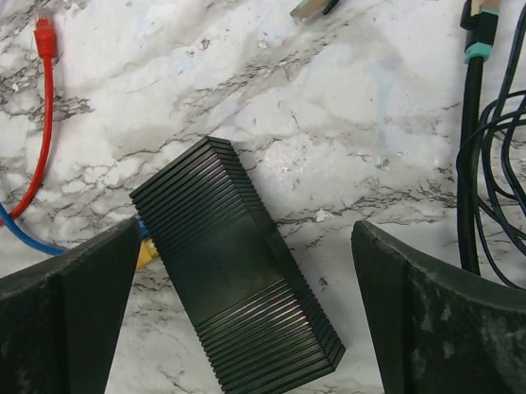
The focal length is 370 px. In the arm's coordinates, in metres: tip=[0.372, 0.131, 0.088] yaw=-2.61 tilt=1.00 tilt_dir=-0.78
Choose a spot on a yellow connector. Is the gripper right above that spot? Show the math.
Yellow connector: pixel (147, 254)
Spot straight below the gripper: (297, 224)
Offset right in the picture ~ -0.097 m
Offset up in the picture ~ -0.019 m
Picture right, in the arm's axes = (cos(yaw), sin(yaw)) = (cos(-2.61), sin(-2.61)) = (-0.862, -0.507)
Picture up, in the arm's axes = (-sin(yaw), cos(yaw)) = (0.507, -0.862)
Move = offset right * picture right + offset up * picture up = -0.097 * (-0.862, -0.507) + (-0.019) * (0.507, -0.862) = (0.074, 0.066) m
New position = tip + move = (0.372, 0.131) + (0.074, 0.066) = (0.446, 0.197) m
Length of the move = sqrt(0.074**2 + 0.066**2) = 0.099 m
Lined up (within 0.02 m)? 0.099 >= 0.02, so no
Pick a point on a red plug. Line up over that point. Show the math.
Red plug: pixel (44, 33)
Spot straight below the gripper: (297, 224)
Offset right in the picture ~ -0.193 m
Offset up in the picture ~ 0.149 m
Picture right, in the arm's axes = (cos(yaw), sin(yaw)) = (cos(-2.61), sin(-2.61)) = (-0.862, -0.507)
Picture up, in the arm's axes = (-sin(yaw), cos(yaw)) = (0.507, -0.862)
Move = offset right * picture right + offset up * picture up = -0.193 * (-0.862, -0.507) + 0.149 * (0.507, -0.862) = (0.242, -0.031) m
New position = tip + move = (0.372, 0.131) + (0.242, -0.031) = (0.614, 0.100) m
Length of the move = sqrt(0.242**2 + (-0.031)**2) = 0.244 m
Lined up to begin with (within 0.02 m)? 0.244 >= 0.02, so no
